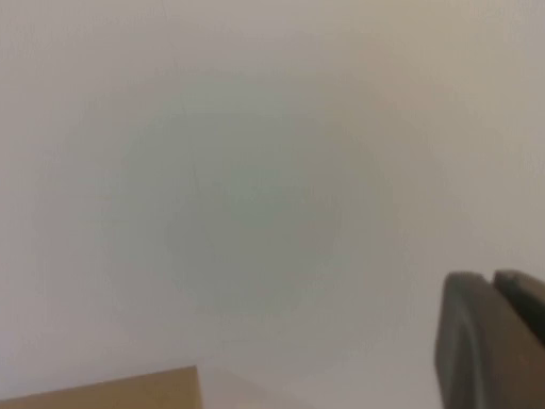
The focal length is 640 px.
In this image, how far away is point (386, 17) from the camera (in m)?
0.58

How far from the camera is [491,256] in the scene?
639 mm

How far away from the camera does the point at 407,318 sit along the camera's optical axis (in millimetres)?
645

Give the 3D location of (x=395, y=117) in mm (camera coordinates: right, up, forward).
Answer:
(113, 80, 601)

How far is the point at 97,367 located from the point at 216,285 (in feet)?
0.47

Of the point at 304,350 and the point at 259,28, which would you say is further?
the point at 304,350

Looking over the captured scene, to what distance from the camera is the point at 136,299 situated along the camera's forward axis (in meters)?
0.61

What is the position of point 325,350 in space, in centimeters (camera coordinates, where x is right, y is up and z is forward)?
(5.2, -14.5, 64.4)

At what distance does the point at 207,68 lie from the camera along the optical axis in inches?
22.64

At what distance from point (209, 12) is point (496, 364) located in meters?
0.53

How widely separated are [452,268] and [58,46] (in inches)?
16.66

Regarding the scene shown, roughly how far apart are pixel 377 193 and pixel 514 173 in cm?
13.1

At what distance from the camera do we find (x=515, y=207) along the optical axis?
63.0cm

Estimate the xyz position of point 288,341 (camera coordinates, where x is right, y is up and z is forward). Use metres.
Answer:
(0.016, -0.135, 0.639)

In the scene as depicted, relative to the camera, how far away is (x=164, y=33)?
22.26 inches

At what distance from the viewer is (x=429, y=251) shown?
632 millimetres

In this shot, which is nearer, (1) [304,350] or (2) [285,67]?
(2) [285,67]

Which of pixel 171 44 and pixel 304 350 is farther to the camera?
pixel 304 350

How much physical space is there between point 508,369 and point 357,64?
53.3 cm

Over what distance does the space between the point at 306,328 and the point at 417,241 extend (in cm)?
13.8

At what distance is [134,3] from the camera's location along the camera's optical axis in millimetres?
558
